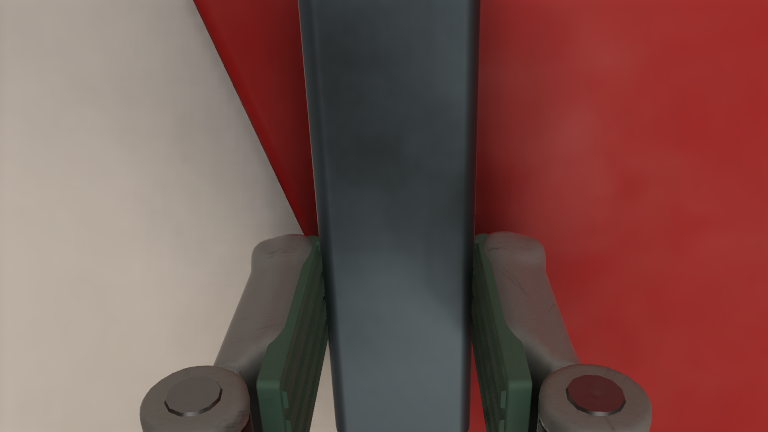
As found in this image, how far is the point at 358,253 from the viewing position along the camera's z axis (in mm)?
138

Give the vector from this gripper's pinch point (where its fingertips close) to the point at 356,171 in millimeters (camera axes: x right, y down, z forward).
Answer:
(-7, -29, -5)

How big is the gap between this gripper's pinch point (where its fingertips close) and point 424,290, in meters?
0.01

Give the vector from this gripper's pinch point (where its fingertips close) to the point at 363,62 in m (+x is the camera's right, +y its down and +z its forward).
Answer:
(-0.006, -0.047, -0.014)

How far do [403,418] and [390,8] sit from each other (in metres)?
0.09

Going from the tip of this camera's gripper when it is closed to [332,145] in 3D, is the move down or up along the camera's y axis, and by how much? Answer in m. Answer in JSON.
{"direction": "up", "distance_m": 0.033}

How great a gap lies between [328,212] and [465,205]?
0.03 metres

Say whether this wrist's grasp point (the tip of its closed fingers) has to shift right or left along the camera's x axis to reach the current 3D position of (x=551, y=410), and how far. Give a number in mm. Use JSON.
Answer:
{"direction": "right", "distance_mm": 20}

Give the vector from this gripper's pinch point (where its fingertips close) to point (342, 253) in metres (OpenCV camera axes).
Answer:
(-0.010, -0.014, 0.003)

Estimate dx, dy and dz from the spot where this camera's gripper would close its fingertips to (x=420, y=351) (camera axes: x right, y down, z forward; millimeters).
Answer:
(5, 7, 14)

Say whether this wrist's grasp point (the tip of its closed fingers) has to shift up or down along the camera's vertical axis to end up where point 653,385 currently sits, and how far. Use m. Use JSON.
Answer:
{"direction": "down", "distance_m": 0.020}

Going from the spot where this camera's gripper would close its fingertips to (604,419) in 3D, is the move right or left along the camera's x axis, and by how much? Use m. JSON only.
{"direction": "right", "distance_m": 0.026}

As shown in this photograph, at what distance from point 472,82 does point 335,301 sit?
0.167 feet

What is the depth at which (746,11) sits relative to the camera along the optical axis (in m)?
0.13

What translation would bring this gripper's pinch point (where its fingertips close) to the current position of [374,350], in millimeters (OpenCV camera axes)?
(-4, 7, 14)

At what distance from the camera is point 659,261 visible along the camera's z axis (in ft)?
0.52

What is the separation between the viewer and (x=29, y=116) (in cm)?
15.5

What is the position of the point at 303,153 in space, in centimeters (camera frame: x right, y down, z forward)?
(-1.7, -1.3, 14.9)

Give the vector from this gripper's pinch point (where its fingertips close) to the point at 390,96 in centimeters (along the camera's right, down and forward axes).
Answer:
(-0.1, -4.1, -1.2)

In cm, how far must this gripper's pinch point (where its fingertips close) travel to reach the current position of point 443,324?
1.4
